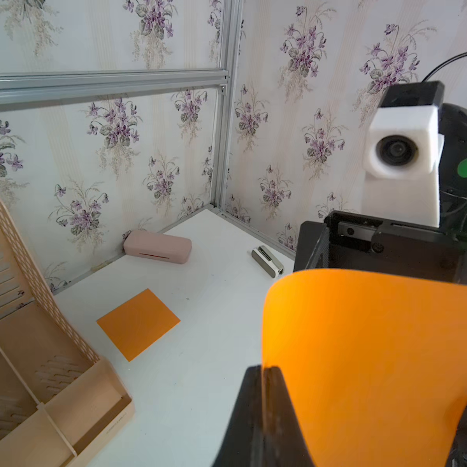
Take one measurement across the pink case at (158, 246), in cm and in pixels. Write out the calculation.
True size ≈ 16.9 cm
Edge pixels: (124, 240), (189, 252)
Apparent size = √((189 − 124)² + (252 − 240)²) = 66 px
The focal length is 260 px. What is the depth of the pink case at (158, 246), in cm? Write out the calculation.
Depth = focal length × true size / apparent size = 260 × 16.9 / 66 = 66.6 cm
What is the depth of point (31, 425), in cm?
32.8
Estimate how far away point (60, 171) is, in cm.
51.8
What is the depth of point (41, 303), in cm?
51.5
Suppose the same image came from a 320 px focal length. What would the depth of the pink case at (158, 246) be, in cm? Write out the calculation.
Depth = focal length × true size / apparent size = 320 × 16.9 / 66 = 81.9 cm
